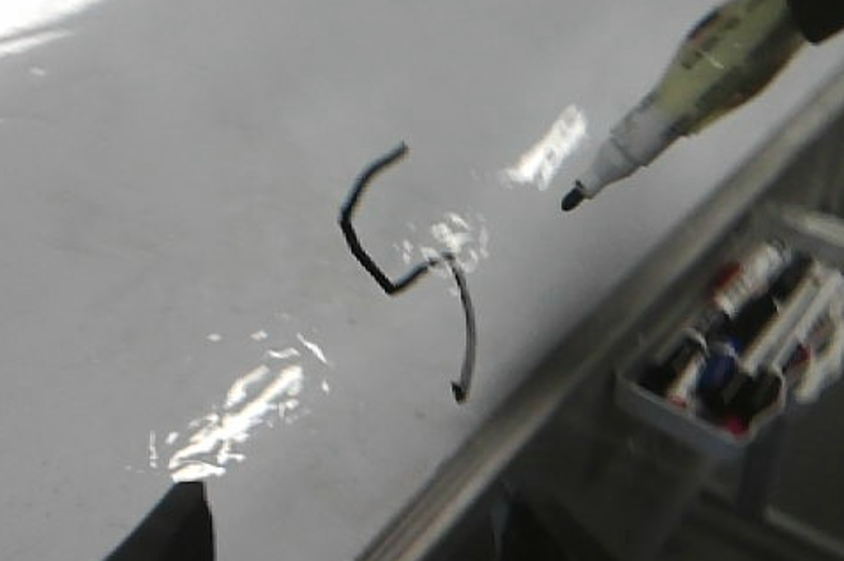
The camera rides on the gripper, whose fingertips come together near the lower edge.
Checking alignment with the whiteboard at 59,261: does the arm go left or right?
left
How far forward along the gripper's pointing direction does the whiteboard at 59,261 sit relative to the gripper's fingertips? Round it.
17 cm
